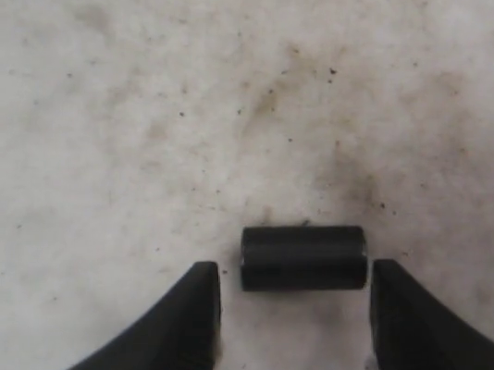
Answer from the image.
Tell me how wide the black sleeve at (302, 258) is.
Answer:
0.7 inches
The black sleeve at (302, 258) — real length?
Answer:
1.3 inches
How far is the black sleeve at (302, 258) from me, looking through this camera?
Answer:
4.8 inches
